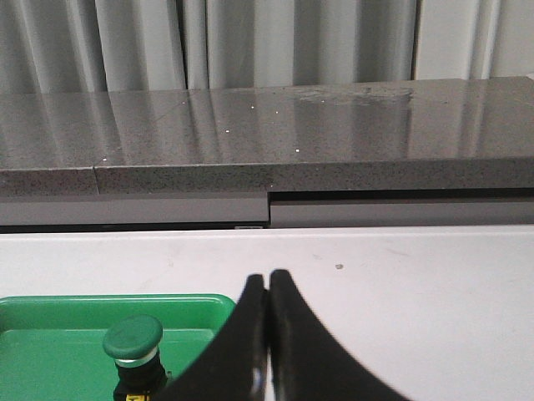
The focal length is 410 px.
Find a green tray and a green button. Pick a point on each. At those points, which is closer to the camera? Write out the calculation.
Green tray: pixel (52, 357), depth ≈ 36.3 cm
Green button: pixel (132, 337), depth ≈ 26.9 cm
Depths: 26.9 < 36.3
Answer: green button
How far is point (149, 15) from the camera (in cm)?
105.2
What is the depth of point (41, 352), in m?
0.368
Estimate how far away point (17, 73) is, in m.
1.172
